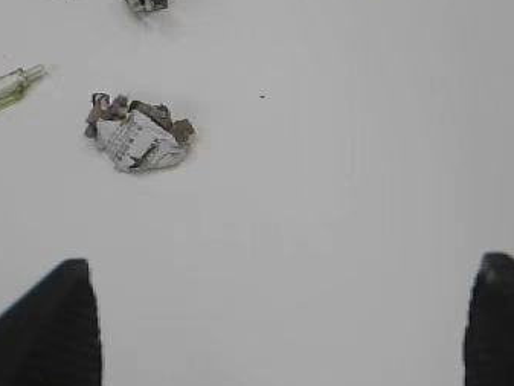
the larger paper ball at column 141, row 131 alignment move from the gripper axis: 6.7 centimeters left and 9.1 centimeters down.
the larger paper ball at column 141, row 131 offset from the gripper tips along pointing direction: 25.0 centimeters.
